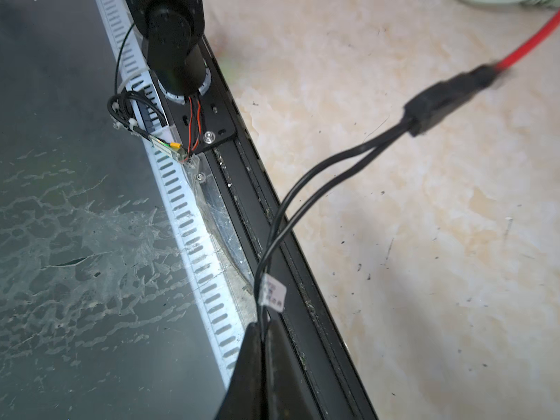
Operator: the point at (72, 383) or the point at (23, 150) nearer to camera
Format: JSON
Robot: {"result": "point at (72, 383)"}
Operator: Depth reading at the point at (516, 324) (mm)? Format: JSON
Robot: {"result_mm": 277}
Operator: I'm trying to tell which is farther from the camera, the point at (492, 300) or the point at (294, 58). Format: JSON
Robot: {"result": "point at (294, 58)"}
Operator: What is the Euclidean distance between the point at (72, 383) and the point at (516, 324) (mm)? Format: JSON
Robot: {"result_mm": 478}
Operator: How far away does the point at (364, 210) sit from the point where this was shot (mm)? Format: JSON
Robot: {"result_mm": 295}
